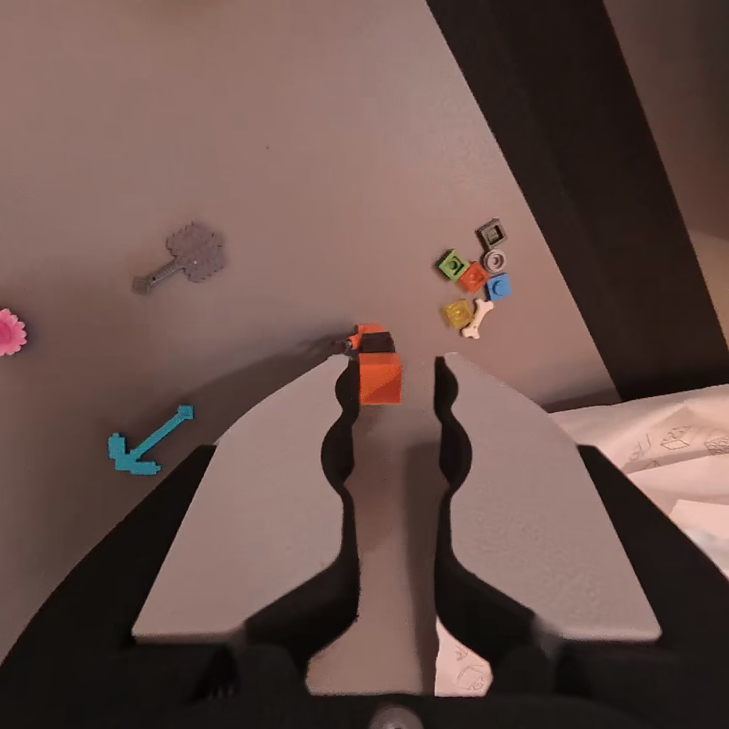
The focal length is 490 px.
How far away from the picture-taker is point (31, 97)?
5.92 inches

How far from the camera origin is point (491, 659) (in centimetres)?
7.0

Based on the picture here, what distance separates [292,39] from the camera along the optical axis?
151 mm

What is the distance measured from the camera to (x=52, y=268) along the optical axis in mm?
163

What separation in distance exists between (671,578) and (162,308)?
6.26 inches

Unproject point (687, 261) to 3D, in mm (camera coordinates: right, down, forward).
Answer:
(123, -38, 180)

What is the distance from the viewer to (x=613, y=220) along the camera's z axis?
17.4 centimetres

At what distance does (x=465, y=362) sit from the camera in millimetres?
120

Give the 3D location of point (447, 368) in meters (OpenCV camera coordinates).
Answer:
(0.021, 0.002, 0.118)

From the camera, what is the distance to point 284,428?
0.099 metres

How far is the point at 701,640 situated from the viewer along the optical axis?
0.057m

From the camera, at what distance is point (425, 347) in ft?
0.595

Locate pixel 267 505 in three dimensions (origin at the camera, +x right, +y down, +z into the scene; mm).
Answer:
(-15, 24, 81)

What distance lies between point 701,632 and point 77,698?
2.99 inches
